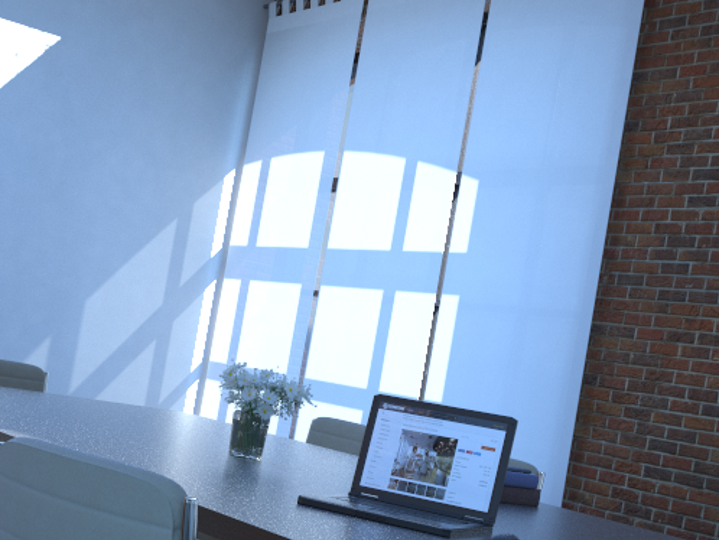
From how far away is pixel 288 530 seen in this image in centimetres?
243

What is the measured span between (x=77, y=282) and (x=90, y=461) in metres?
7.08

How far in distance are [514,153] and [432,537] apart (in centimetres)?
468

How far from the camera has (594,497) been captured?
6333mm

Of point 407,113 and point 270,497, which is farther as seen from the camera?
point 407,113

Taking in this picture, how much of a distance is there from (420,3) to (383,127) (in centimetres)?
81

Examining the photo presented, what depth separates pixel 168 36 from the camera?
931 centimetres

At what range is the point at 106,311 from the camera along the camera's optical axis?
9.08 metres

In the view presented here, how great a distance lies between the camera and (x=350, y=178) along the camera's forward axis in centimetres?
844

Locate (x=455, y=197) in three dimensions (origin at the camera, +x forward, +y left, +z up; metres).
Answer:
(8.42, -0.63, 0.48)

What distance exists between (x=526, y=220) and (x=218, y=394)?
3.21 m

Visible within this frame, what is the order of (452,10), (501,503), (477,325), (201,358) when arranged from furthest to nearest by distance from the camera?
(201,358), (452,10), (477,325), (501,503)

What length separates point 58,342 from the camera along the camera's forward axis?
888cm

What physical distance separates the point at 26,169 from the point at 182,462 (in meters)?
5.63

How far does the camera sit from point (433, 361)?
7406 millimetres

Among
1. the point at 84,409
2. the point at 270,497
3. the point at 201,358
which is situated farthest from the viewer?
the point at 201,358

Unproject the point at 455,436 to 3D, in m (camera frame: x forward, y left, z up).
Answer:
(3.12, -0.24, -0.41)

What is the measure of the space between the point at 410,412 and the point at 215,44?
6.78 m

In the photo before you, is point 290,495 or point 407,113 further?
point 407,113

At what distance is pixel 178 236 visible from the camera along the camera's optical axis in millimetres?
9404

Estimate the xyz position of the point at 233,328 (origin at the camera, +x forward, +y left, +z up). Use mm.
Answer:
(9281, 917, -427)

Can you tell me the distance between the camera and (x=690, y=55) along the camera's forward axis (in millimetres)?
6396

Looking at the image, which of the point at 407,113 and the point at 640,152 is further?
the point at 407,113
